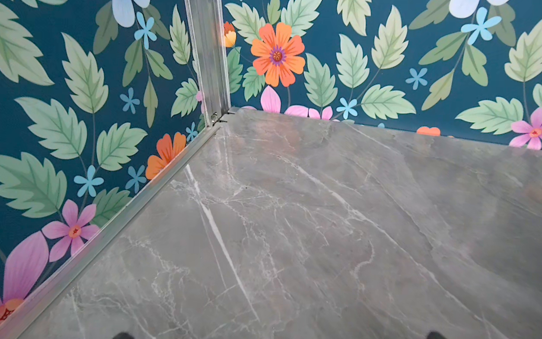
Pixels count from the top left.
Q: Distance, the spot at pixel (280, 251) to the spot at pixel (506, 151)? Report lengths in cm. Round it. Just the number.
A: 34
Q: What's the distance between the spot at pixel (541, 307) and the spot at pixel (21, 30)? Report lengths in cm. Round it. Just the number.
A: 46
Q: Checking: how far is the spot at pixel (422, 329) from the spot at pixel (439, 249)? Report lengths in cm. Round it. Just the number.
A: 8
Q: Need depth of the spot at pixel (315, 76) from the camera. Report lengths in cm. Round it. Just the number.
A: 47
